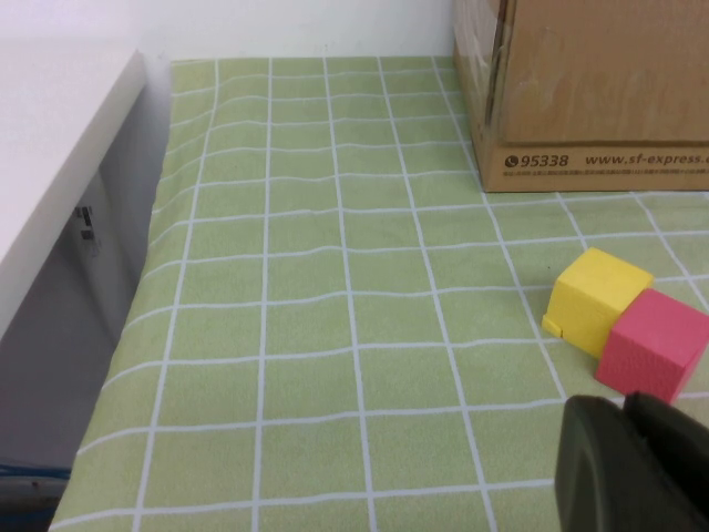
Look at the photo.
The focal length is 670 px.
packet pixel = no packet in view
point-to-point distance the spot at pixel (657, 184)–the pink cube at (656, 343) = 18.1cm
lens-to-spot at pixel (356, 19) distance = 59.2cm
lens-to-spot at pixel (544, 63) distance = 38.3cm
